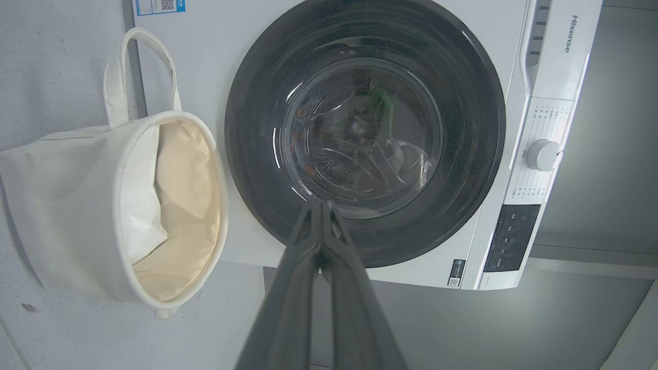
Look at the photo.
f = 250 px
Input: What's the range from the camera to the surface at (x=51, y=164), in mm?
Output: 262 mm
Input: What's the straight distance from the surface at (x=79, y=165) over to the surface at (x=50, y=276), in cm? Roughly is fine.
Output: 19 cm
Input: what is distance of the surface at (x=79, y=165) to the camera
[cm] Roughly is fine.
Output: 26 cm
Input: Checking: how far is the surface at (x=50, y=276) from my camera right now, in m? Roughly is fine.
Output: 0.32 m
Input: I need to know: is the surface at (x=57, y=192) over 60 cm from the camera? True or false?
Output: False
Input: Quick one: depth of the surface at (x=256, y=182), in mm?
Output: 478 mm
